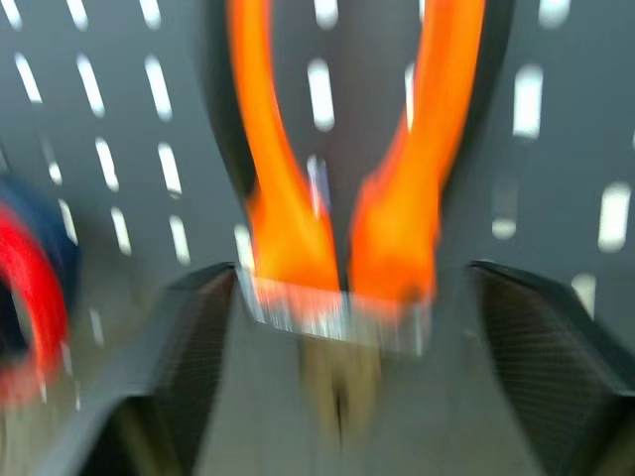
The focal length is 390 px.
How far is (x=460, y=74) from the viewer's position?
0.072 metres

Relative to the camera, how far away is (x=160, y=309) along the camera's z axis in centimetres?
6.9

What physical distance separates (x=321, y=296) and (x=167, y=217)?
0.059 meters

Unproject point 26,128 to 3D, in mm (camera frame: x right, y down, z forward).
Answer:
(-90, -34, 121)

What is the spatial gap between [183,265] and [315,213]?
2.21 inches

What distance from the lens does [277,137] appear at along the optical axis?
8.3 cm

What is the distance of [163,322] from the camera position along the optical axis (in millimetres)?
65

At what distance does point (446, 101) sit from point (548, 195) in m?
0.044

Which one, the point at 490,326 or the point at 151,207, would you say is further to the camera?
the point at 151,207

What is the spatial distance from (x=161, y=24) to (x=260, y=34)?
4.3 cm

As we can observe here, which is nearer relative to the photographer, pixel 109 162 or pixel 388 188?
pixel 388 188

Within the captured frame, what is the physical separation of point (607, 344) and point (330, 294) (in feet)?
0.166

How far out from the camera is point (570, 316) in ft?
0.219

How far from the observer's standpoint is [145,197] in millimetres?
119

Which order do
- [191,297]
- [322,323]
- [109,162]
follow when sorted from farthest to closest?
[109,162]
[322,323]
[191,297]

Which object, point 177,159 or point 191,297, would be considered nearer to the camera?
point 191,297

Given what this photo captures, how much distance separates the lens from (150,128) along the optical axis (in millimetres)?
111

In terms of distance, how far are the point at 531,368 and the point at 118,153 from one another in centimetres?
11.9

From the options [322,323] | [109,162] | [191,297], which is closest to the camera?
[191,297]

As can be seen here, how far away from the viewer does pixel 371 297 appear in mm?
87

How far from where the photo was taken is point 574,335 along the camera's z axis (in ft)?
0.208

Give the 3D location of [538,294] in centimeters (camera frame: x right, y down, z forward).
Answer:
(4.2, 1.1, 7.3)

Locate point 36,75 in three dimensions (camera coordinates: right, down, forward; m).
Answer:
(-0.082, -0.048, 0.115)
